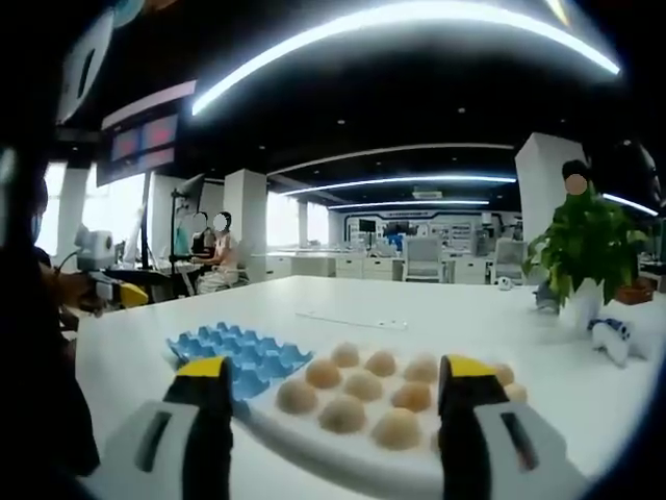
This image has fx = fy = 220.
In camera coordinates, pixel [418, 147] has a depth of three hundred thirty-eight centimetres.
The camera is separated from pixel [297, 243] by six hundred forty-five centimetres.
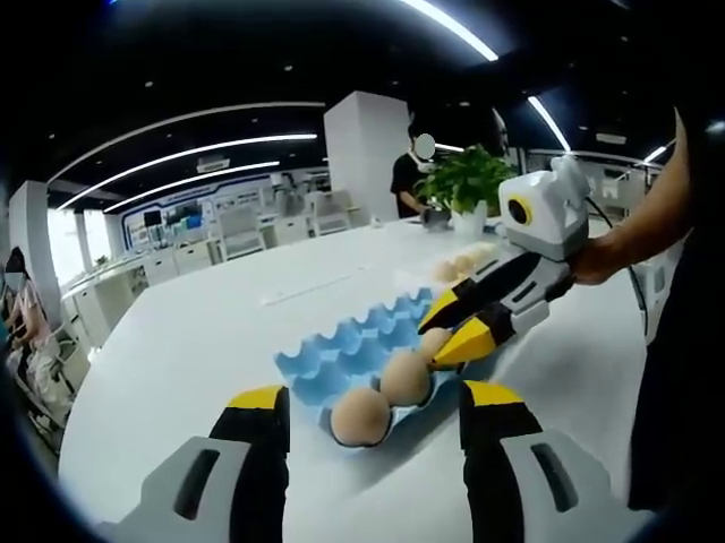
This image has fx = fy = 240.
In camera coordinates, pixel [284, 396] has a depth of ten centimetres.
The camera is separated from pixel [546, 175] by fourteen centimetres.
